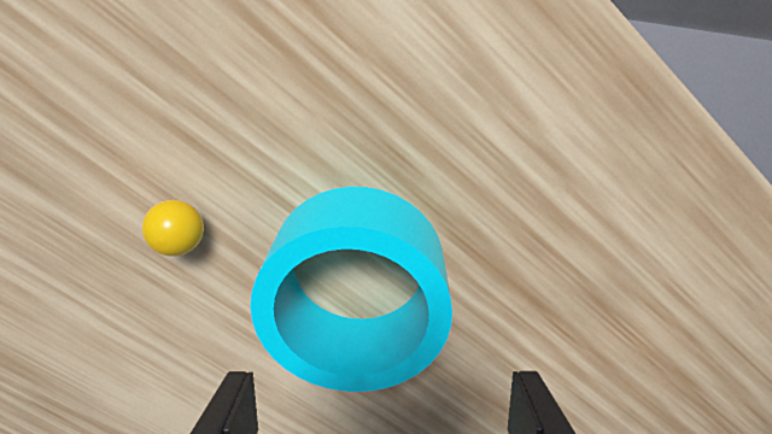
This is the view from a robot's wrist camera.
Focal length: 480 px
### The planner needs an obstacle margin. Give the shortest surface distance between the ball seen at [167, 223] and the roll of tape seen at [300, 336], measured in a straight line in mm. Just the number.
36

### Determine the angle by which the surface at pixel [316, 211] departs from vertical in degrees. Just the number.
0

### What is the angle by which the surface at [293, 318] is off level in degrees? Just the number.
90

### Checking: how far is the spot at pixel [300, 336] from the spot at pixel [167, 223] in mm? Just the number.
90

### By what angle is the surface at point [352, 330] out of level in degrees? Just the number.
90

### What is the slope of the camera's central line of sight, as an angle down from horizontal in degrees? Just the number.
64

